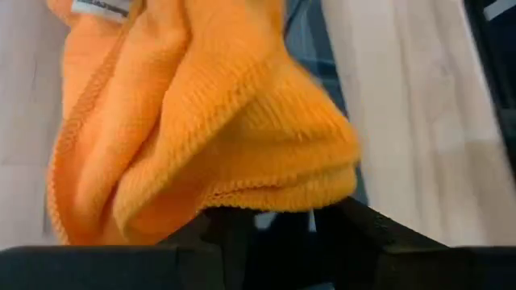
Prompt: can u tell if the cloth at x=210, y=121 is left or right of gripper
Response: Left

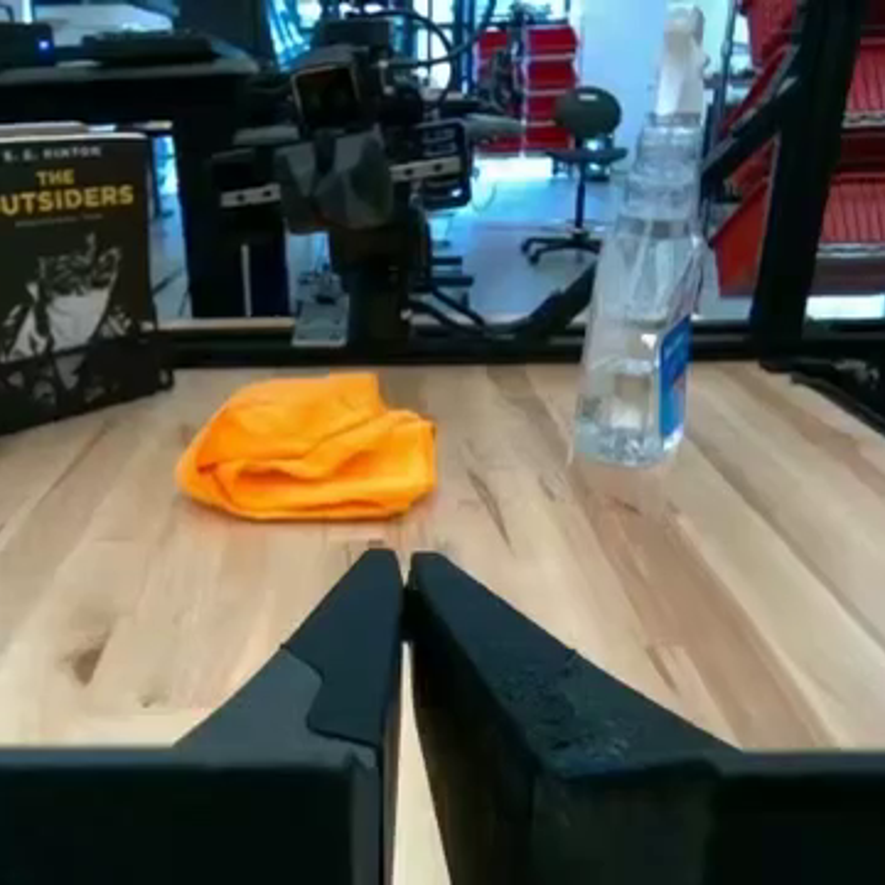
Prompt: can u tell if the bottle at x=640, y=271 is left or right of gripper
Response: Right

